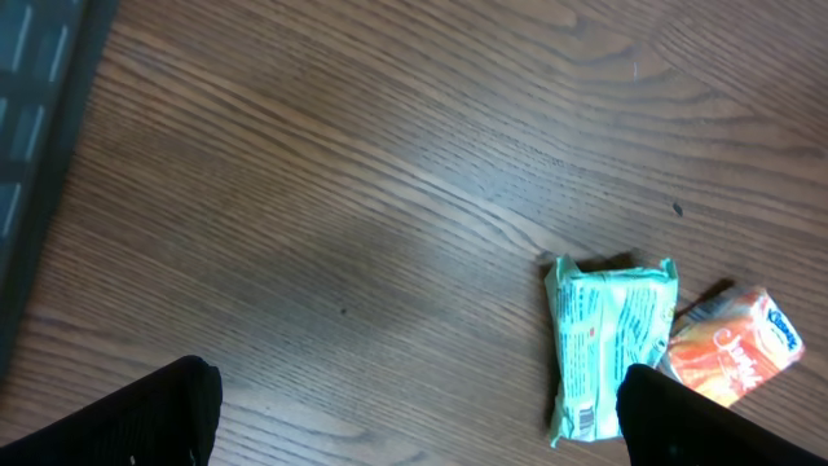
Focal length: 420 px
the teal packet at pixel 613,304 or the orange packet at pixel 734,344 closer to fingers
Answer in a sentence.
Comparing distances from the fingertips to the teal packet at pixel 613,304 and to the orange packet at pixel 734,344, the shorter one belongs to the teal packet.
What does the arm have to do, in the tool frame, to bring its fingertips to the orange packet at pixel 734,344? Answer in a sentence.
Move the gripper 7.5 inches right, 3.8 inches down and 4.9 inches forward.
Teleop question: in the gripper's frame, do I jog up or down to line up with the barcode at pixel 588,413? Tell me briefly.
Move the gripper down.
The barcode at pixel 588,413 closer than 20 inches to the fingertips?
Yep
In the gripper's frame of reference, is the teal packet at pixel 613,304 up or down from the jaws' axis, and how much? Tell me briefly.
It's 2.7 inches down in the gripper's frame.
